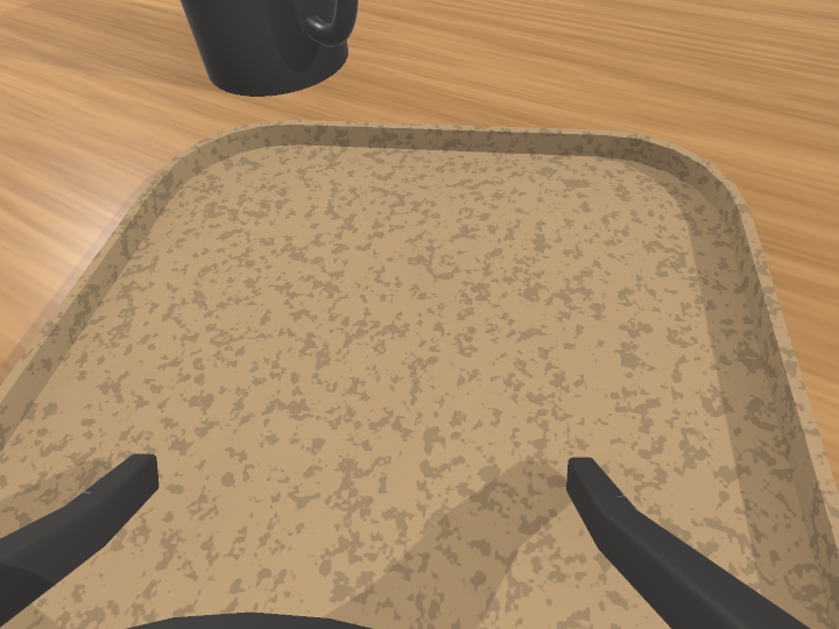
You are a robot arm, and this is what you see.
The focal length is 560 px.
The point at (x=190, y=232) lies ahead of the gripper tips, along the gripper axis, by 3.6 in.
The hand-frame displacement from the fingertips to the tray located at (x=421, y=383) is 0.6 in right, 0.6 in up and 1.2 in forward.
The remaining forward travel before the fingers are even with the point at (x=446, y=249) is 2.9 in.
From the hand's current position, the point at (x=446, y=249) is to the right.
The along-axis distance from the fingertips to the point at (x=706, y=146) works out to 4.6 in.
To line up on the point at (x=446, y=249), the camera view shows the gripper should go up.
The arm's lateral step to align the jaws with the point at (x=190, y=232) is 3.0 in left.
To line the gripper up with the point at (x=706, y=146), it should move 5.5 in right and 3.7 in up.
